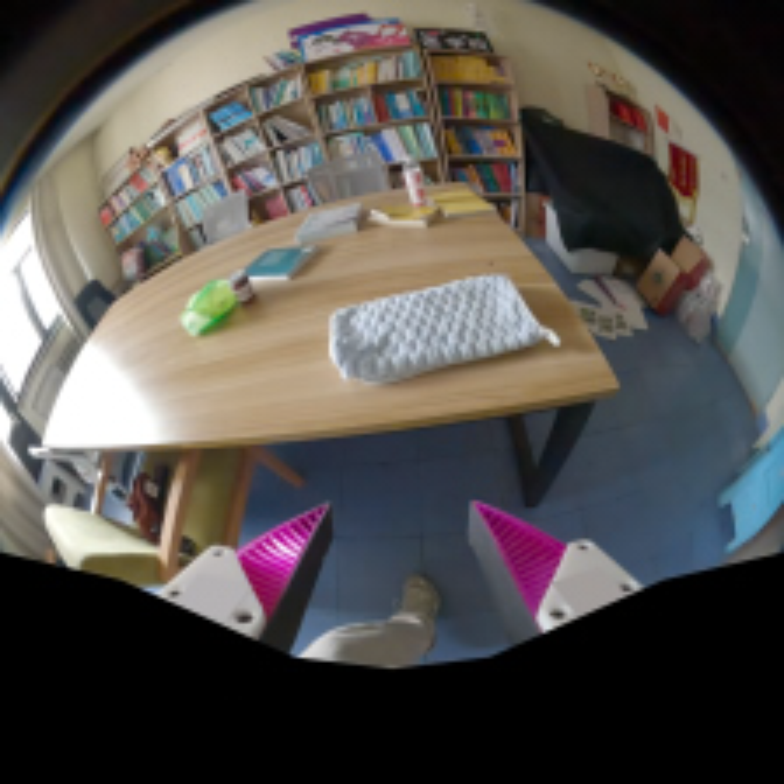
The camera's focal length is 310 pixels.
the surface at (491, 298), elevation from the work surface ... 3.1 cm
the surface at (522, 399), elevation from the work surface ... 0.0 cm
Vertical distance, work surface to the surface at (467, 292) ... 3.6 cm
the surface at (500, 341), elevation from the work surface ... 2.7 cm
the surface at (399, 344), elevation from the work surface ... 3.6 cm
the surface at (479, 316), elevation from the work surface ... 3.2 cm
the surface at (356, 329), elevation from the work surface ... 4.0 cm
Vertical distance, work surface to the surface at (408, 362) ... 2.8 cm
